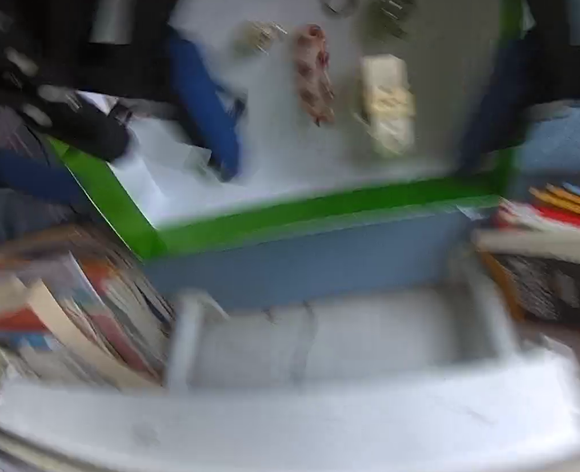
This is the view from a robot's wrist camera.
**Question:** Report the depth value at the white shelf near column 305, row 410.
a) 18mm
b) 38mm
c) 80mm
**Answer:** c

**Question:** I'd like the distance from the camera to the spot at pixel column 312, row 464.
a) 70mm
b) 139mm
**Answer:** a

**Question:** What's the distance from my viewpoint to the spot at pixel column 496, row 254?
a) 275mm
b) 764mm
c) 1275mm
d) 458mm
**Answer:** a

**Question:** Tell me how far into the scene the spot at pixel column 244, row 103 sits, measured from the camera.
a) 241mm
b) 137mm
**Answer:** a

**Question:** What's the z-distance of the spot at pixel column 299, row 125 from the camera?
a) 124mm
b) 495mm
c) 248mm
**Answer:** c

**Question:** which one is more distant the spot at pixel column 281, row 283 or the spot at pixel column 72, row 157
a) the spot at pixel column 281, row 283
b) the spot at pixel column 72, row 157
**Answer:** a

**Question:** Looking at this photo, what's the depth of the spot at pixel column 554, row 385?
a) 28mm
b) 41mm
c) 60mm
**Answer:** c

